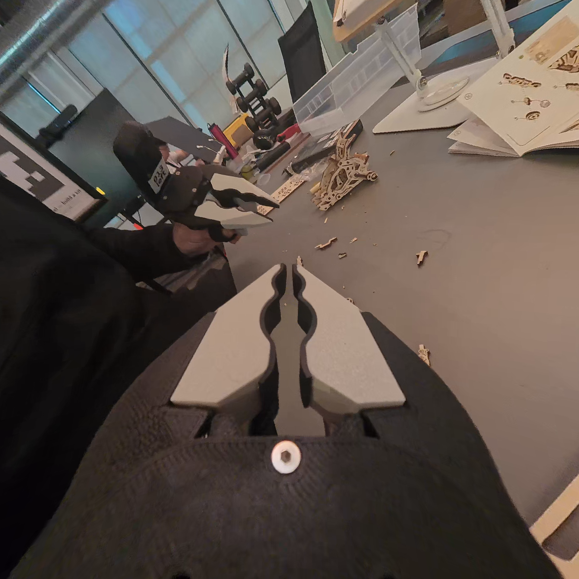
**Question:** Judging by depth only, is the half-built wooden model near [341, 175] nearer to the viewer than the open booklet near [517, 112]? True or false?
**Answer:** false

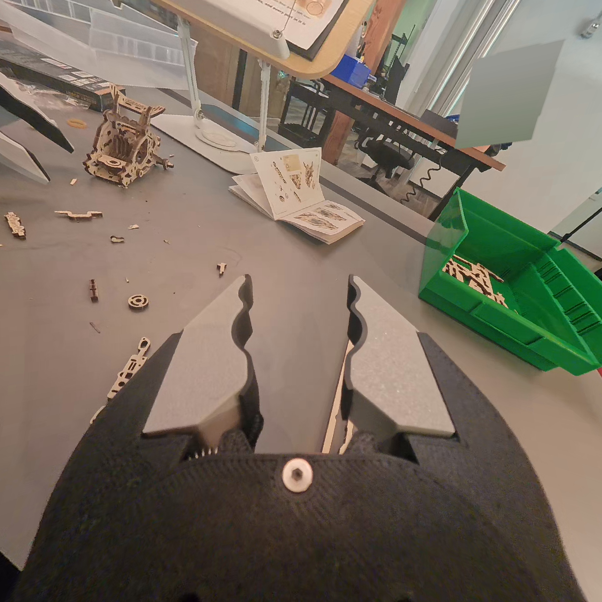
**Question:** Judging by depth only, is the green bin near [508, 293] nearer to the viewer than pixel [286, 230]? True or false?
**Answer:** false

